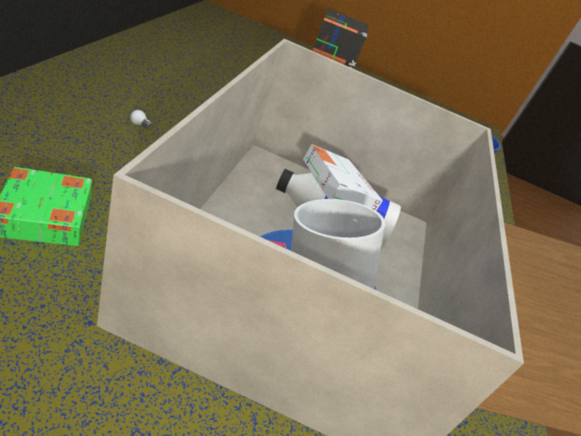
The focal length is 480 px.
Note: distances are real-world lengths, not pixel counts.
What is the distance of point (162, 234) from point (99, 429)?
6.28 inches

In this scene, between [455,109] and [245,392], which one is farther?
[455,109]

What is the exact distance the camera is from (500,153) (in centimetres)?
104.6

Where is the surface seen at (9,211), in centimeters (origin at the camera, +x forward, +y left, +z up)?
(46.0, 27.0, 0.7)

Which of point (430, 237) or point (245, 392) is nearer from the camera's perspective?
point (245, 392)

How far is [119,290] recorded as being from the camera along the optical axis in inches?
15.41

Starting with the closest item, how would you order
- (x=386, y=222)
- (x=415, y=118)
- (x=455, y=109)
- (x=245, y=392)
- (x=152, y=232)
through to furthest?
1. (x=152, y=232)
2. (x=245, y=392)
3. (x=386, y=222)
4. (x=415, y=118)
5. (x=455, y=109)

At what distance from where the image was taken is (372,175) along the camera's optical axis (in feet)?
2.34

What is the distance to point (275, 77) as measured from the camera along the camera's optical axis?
2.209 ft

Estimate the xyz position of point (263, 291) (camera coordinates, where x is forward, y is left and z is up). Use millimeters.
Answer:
(345, 20, -53)

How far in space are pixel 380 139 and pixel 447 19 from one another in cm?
56.3

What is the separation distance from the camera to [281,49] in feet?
2.08

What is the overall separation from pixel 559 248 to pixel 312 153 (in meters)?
0.49

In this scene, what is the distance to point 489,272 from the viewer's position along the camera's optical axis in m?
0.42

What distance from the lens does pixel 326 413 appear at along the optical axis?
1.316 feet

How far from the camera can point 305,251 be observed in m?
0.42

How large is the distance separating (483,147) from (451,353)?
1.185ft

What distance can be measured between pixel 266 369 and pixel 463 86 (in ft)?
3.17

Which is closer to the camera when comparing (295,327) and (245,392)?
(295,327)

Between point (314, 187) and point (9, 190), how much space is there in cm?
33.4

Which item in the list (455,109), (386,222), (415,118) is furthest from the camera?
(455,109)

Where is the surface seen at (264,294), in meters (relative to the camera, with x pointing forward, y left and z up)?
(0.347, 0.019, -0.055)

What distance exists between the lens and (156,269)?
0.36m
